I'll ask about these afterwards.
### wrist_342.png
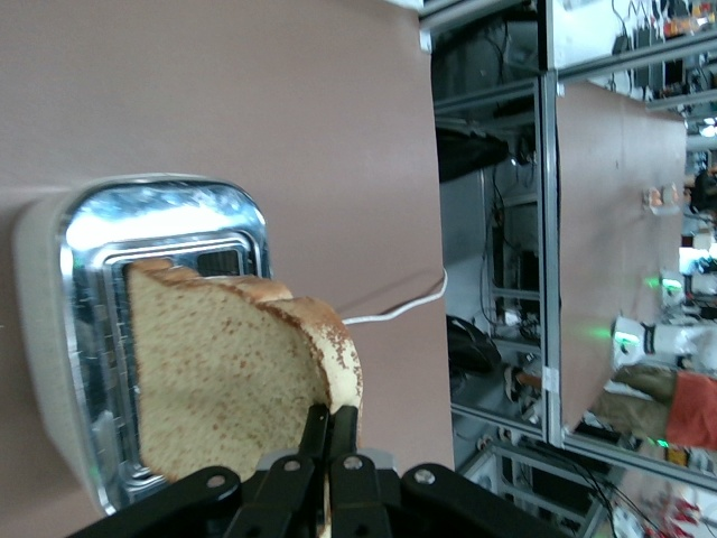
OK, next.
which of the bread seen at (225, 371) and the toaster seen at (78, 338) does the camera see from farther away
the toaster
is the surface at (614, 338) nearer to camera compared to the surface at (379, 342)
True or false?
false
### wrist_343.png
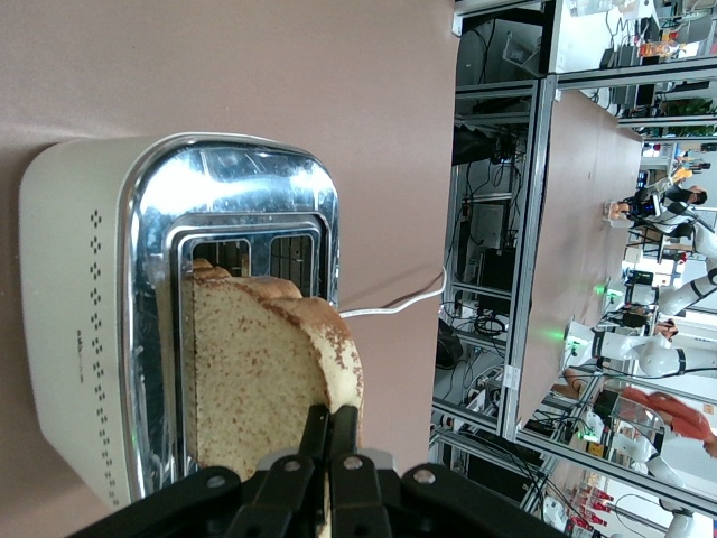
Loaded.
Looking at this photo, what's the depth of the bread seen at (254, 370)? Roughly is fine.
around 18 cm
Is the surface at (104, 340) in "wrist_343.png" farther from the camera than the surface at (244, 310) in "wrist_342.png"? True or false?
true
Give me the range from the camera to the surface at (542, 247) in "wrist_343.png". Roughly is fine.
around 136 cm
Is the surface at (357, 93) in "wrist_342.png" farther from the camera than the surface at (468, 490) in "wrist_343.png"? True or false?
true
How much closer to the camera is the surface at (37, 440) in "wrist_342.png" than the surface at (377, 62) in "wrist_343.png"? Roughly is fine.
19 cm
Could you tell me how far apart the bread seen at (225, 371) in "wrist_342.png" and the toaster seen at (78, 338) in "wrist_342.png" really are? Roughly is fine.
around 14 cm
